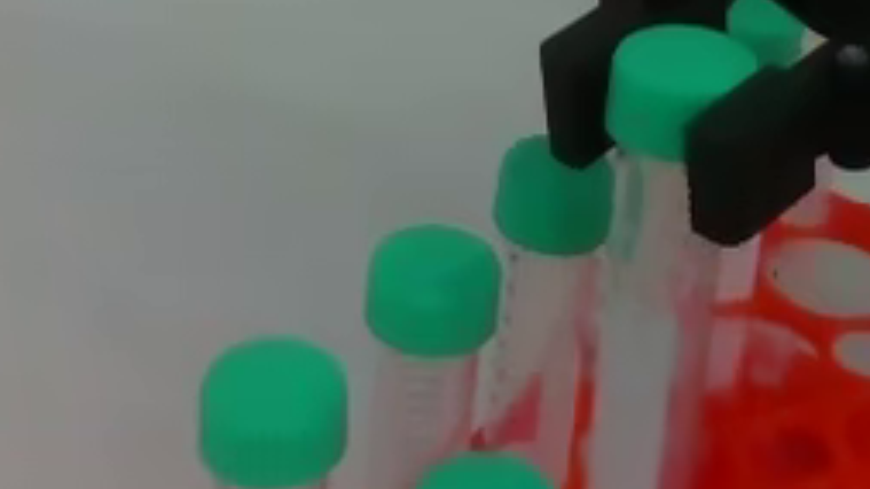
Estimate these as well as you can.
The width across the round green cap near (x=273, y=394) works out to 2.0 centimetres.
